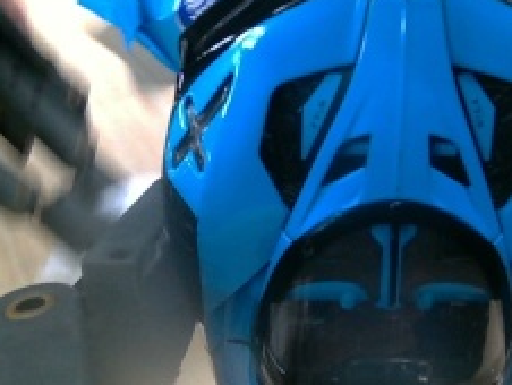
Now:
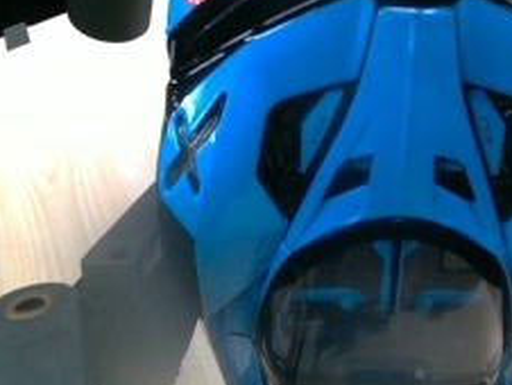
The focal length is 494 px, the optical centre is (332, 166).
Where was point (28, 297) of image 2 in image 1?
on the gripper
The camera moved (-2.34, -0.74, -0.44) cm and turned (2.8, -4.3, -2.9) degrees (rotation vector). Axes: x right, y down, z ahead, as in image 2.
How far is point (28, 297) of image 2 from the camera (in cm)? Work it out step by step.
In image 1: it moves with the camera, so can't triangulate
Estimated depth ≈ 6.3 cm
